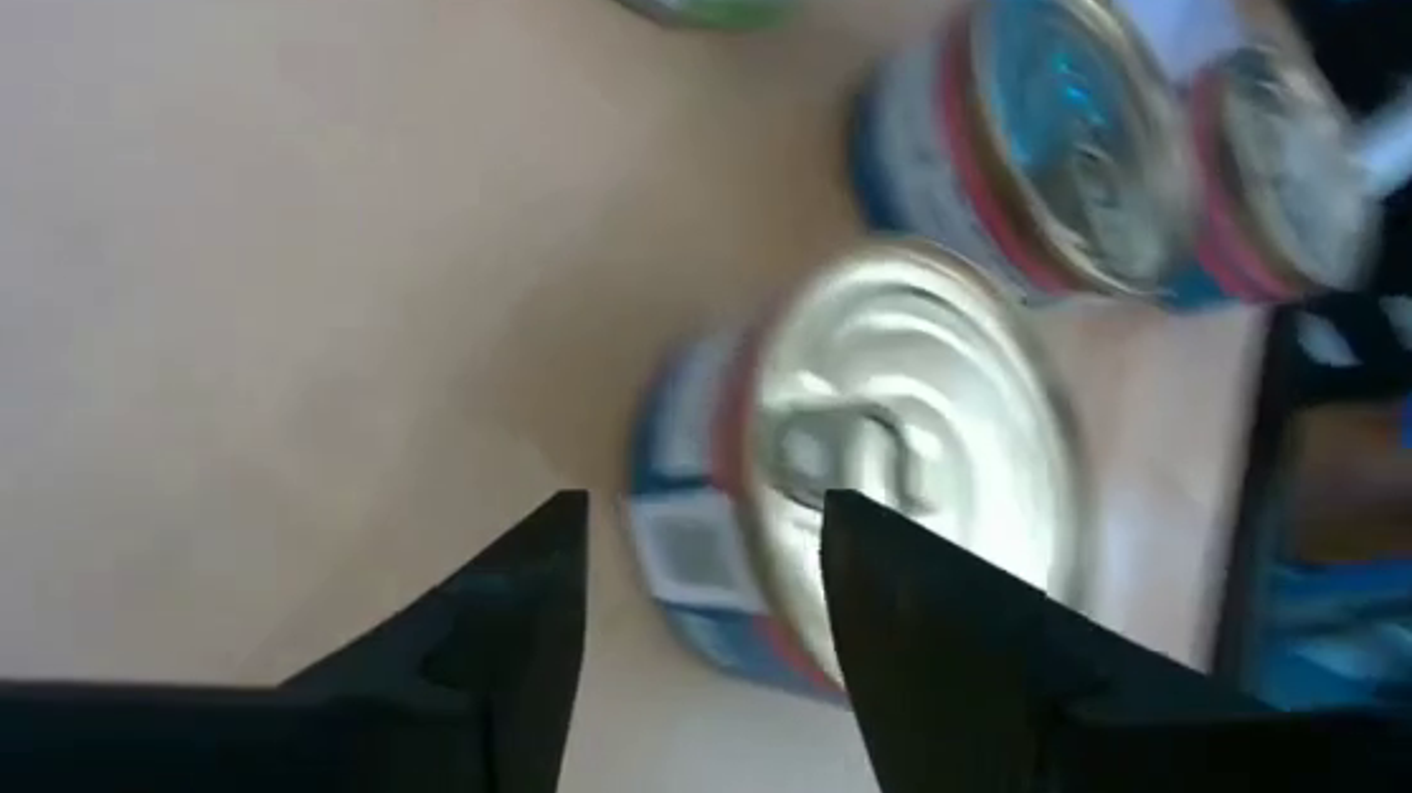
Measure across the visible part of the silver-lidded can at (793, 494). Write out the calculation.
Physical span ≈ 8.9 cm
Opposite edges: (639, 555), (1061, 389)
Apparent span = √((1061 − 639)² + (555 − 389)²) = 453 px
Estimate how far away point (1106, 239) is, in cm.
18.8
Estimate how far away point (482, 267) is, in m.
0.149
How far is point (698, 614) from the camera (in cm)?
14.3
